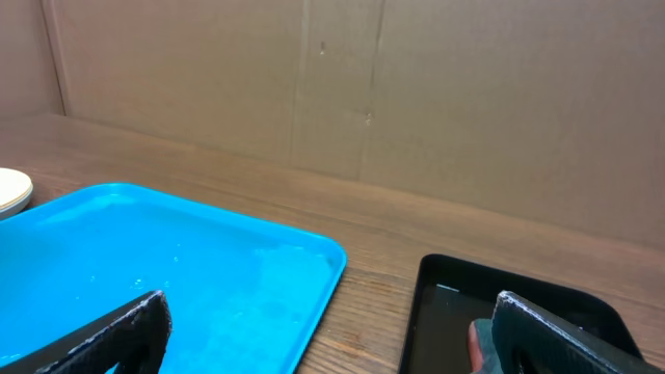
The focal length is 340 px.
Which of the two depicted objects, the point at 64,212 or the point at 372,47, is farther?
the point at 372,47

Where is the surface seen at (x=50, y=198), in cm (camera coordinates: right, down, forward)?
(-41.2, 2.0, 49.3)

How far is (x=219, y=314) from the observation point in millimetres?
323

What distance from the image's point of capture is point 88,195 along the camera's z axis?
0.496 meters

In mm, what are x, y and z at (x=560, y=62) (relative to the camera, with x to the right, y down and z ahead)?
(338, -179, 488)

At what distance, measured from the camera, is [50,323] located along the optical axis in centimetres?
29.7

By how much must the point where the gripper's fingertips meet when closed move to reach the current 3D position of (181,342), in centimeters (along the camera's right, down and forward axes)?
(-12.9, 10.2, 19.7)

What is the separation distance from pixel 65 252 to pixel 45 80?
736 millimetres

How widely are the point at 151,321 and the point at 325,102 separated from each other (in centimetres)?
57.9

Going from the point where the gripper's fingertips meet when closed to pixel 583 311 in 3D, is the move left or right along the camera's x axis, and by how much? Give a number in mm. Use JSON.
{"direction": "right", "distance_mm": 255}

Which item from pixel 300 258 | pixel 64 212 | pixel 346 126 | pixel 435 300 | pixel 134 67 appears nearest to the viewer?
pixel 435 300

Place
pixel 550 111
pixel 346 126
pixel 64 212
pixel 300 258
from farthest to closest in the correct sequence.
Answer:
pixel 346 126, pixel 550 111, pixel 64 212, pixel 300 258

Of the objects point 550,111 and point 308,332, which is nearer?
point 308,332

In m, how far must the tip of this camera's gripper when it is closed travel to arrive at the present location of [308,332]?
0.227

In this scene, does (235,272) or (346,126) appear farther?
(346,126)

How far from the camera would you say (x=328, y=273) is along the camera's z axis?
39.5cm

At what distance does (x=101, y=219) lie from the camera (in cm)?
45.4

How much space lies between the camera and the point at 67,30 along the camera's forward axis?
31.35 inches

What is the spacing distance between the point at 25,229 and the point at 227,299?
29.4 centimetres

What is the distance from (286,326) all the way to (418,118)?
41.2 cm

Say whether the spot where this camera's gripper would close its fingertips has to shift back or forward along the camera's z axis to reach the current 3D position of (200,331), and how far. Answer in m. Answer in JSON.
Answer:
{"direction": "forward", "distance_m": 0.208}

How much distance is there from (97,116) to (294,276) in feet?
2.560

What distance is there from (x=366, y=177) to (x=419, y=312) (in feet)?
1.116

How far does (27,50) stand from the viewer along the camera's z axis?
81.6cm

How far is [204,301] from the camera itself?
13.26 inches

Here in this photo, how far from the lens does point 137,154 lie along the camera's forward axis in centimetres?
68.7

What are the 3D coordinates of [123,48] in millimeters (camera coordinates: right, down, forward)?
(-466, -310, 755)
